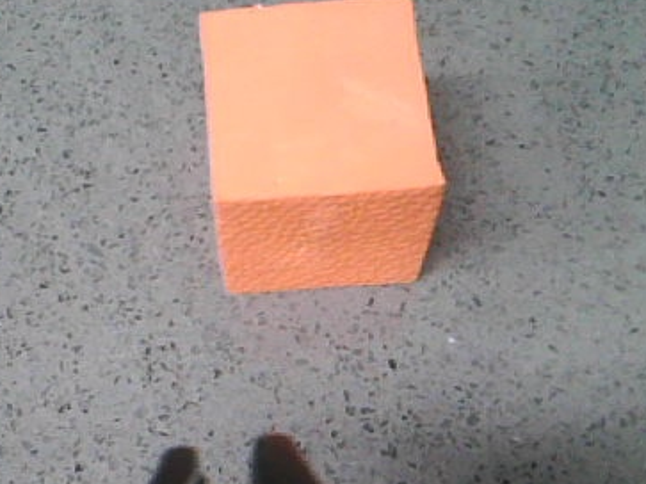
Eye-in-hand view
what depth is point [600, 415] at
25.9 centimetres
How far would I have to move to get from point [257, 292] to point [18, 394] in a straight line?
7.9 centimetres
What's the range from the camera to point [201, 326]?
26.6 centimetres
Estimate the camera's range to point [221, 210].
22.3 centimetres
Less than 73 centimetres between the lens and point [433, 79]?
Yep
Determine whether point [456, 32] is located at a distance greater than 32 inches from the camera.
Nope
